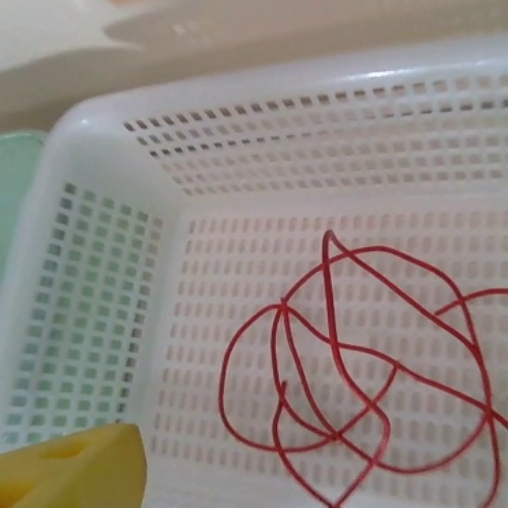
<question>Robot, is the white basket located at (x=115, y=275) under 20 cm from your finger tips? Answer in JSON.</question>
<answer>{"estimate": false}</answer>
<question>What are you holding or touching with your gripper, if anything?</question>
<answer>nothing that can be seen</answer>
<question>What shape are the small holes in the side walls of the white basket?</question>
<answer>roughly rectangular</answer>
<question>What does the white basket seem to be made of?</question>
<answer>The white basket seems to be made of plastic.</answer>
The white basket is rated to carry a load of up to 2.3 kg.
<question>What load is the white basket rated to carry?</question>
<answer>up to 2.3 kg</answer>
